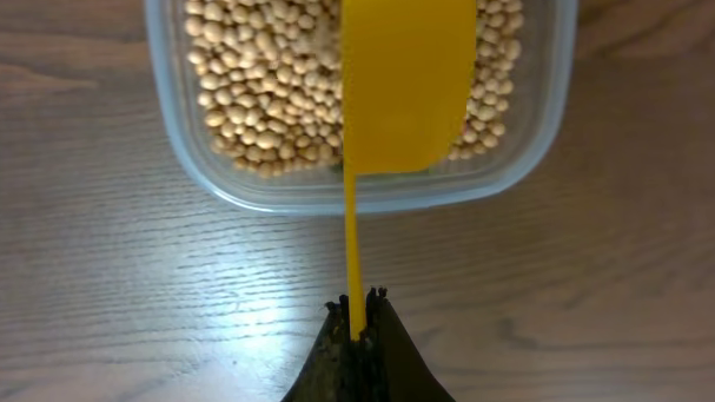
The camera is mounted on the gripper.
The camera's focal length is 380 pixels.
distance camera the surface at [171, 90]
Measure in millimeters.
134 millimeters
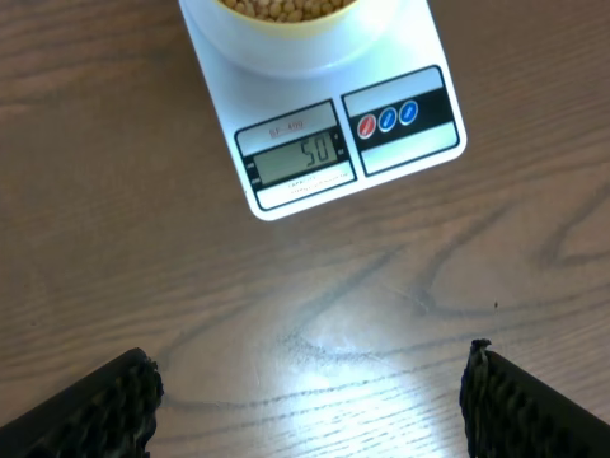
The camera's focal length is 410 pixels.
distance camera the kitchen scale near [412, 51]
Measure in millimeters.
264 millimeters
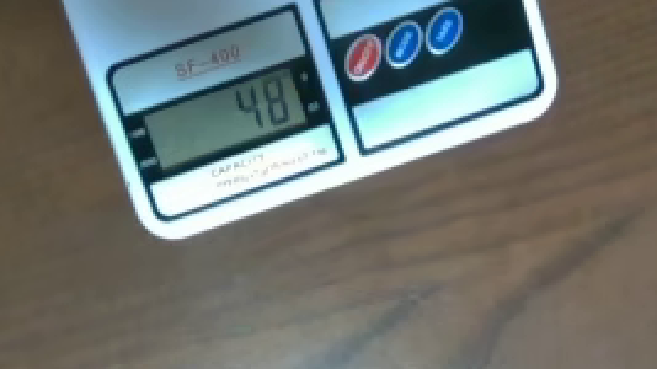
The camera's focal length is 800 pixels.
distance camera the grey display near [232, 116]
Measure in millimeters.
271 millimeters
